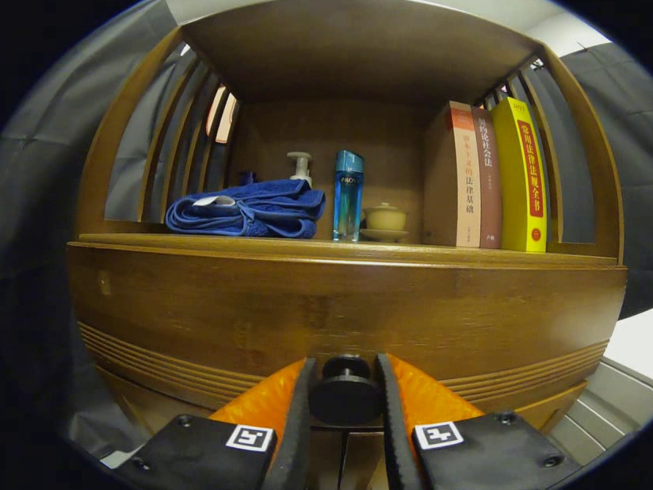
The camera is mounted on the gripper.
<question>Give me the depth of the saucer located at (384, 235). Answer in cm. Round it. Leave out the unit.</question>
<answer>45</answer>
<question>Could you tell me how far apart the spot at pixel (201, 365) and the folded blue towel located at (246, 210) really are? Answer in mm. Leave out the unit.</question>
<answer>184</answer>
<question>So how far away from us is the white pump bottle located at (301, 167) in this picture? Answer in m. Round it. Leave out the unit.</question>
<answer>0.49</answer>
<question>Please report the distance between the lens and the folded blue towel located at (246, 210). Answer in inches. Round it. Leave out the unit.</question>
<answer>11</answer>
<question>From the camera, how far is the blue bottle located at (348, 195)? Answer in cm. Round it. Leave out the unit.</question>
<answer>47</answer>
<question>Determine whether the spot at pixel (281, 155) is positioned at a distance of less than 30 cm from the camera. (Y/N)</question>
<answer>N</answer>
